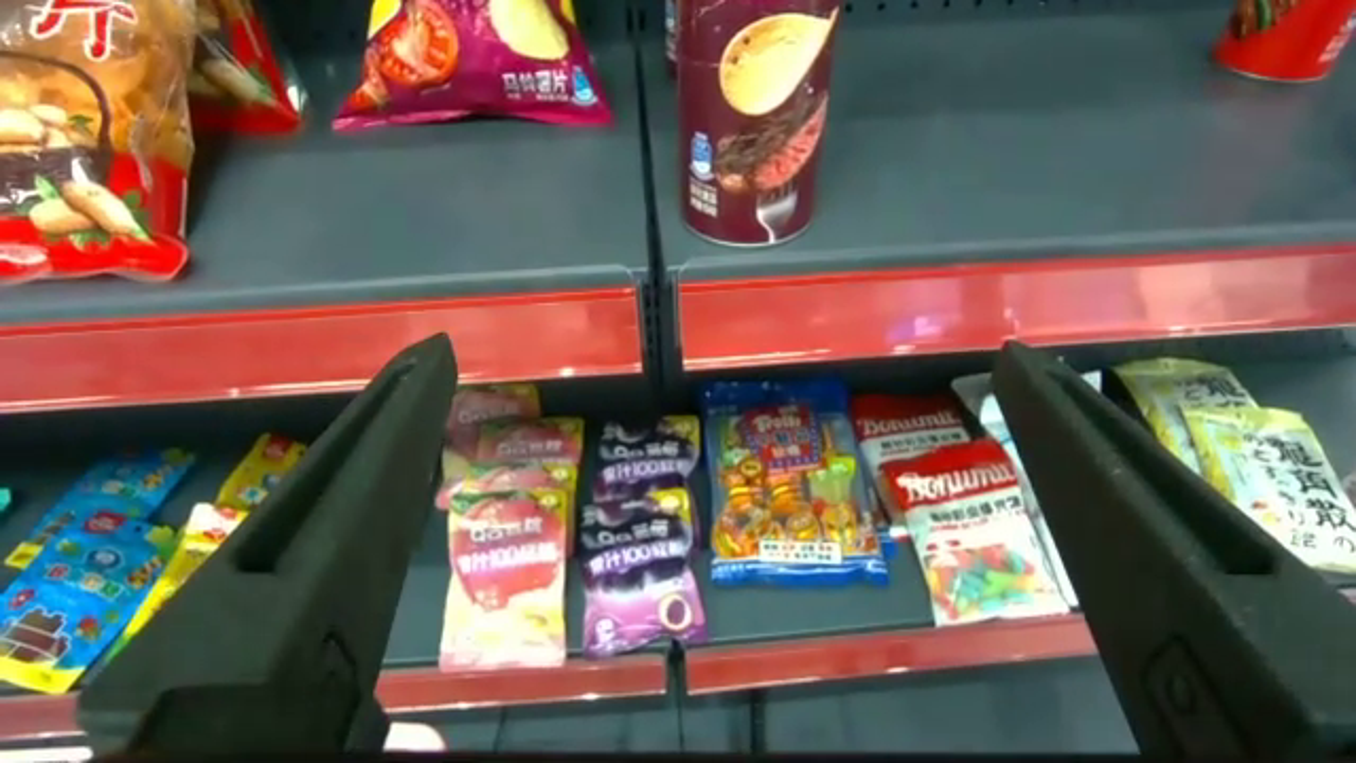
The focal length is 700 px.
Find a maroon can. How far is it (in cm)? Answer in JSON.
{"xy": [755, 43], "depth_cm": 26.3}
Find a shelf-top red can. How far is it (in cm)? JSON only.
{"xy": [1287, 34], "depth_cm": 43.3}
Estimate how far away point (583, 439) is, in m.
0.745
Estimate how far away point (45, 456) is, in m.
0.823
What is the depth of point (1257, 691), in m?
0.069
